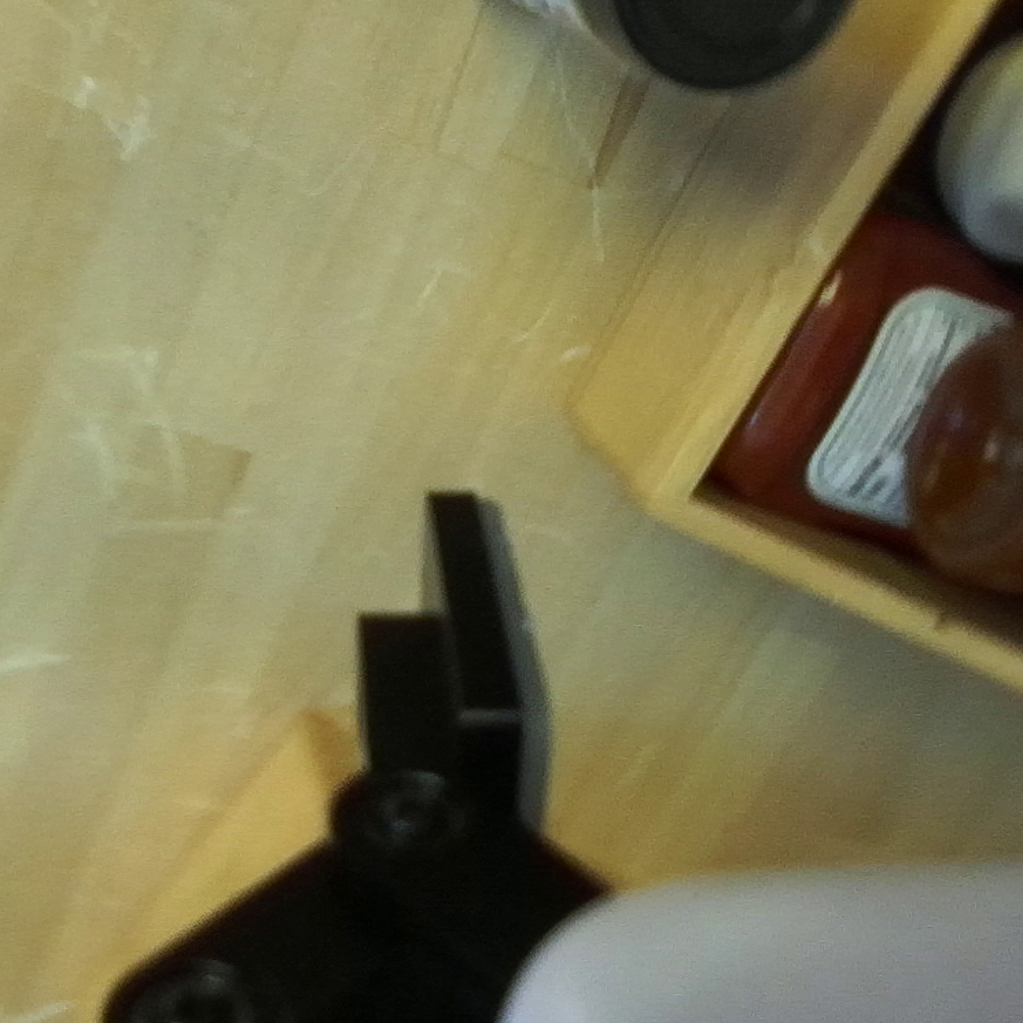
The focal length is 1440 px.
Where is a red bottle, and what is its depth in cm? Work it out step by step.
Location: (912, 301)
Edge pixels: (804, 521), (951, 235)
Span in pixels = √((951 − 804)² + (521 − 235)²) = 322 px
Actual span ≈ 7.2 cm
Distance from the camera = focal length × actual span / span in pixels = 1440 × 7.2 / 322 = 32.2 cm
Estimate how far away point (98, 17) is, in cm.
32.1
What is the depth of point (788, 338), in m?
0.319
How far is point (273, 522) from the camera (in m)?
0.387
